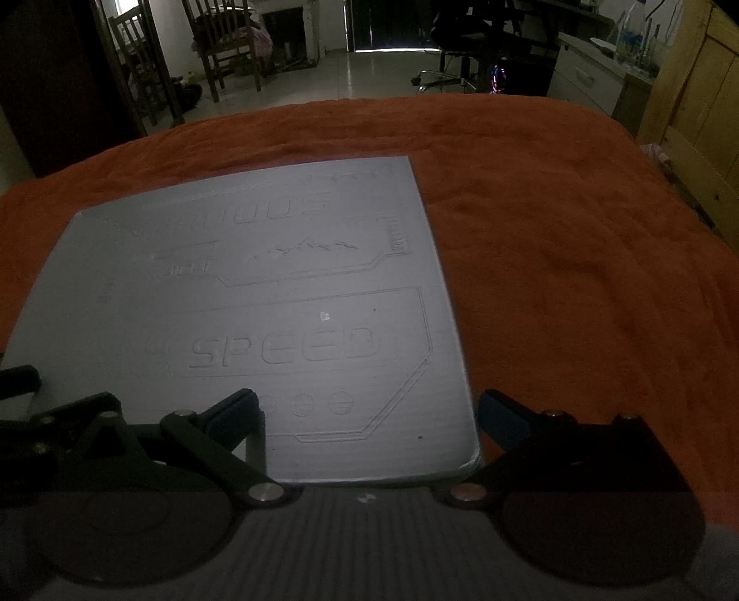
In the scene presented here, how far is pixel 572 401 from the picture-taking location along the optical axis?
0.959 ft

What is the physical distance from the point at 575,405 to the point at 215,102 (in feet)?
8.406

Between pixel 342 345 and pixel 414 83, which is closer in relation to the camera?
pixel 342 345

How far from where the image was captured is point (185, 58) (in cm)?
183.5

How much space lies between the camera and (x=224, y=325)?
16.9cm

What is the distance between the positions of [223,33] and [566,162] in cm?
220.0

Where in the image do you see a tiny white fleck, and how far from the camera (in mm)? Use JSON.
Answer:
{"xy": [324, 315], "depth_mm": 169}

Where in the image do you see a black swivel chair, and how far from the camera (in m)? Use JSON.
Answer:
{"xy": [455, 41], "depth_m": 1.189}

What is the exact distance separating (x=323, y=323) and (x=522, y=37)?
1.605 m

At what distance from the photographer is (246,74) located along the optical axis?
7.111 feet

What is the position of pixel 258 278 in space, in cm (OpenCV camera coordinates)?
(-6.2, -1.8, 18.5)

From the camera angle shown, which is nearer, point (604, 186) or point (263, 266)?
point (263, 266)

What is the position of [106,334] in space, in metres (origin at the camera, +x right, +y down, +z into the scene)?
(-0.159, 0.014, 0.165)

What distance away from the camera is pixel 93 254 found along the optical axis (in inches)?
8.06

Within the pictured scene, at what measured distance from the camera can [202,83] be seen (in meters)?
2.009

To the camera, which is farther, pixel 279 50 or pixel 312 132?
pixel 279 50

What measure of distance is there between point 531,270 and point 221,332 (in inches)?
14.05

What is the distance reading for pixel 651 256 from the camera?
0.394 metres

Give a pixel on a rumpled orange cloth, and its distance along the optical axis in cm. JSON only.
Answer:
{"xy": [577, 258], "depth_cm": 39.4}

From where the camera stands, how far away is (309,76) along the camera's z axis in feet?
6.579
